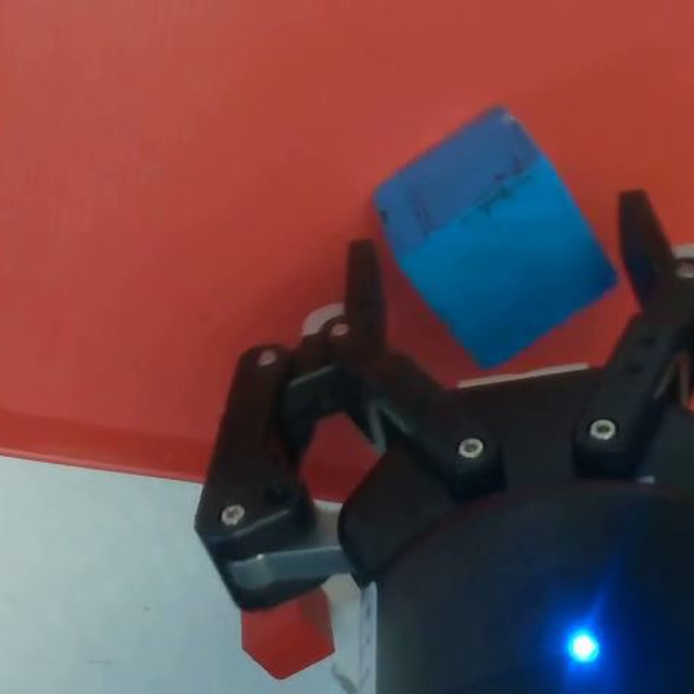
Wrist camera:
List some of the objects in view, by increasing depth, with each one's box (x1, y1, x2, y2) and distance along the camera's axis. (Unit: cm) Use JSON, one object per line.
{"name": "blue cube", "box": [376, 107, 616, 367], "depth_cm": 23.7}
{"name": "red block", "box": [241, 588, 334, 680], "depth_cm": 34.8}

